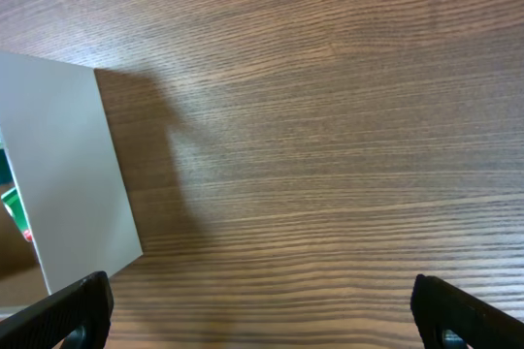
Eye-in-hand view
Operator: In the hand cam, gripper up or down to aim squarely at the box at (43, 93)?
Robot: Up
Operator: Is the box at (43, 93) sitting left or right of the fingertips?
Robot: Left
Operator: Approach-axis distance from fingertips to the box at (43, 93), please. Use millimeters.
Robot: 164 millimetres
